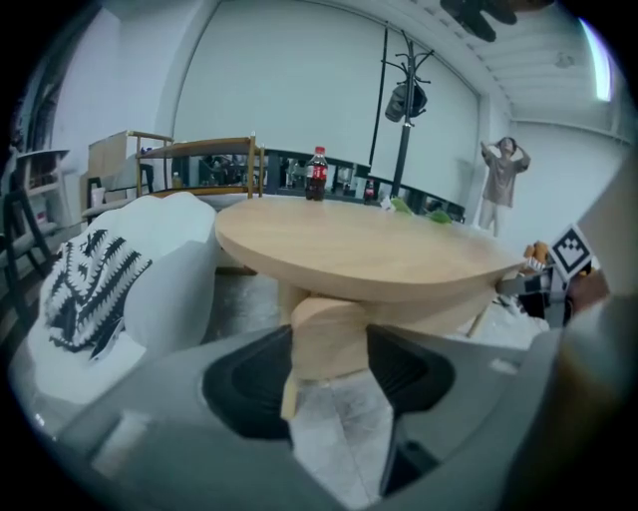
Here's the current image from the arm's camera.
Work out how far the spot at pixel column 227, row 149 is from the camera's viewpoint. about 60.2 cm
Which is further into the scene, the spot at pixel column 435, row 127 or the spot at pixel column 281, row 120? the spot at pixel column 435, row 127
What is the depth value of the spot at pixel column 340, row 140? about 108.5 cm
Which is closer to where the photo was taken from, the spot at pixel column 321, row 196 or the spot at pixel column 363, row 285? the spot at pixel column 363, row 285
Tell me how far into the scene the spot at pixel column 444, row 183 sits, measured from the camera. about 150.4 cm
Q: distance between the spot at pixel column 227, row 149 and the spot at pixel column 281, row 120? about 59.2 cm
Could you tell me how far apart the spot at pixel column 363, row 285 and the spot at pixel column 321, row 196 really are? about 40.5 cm
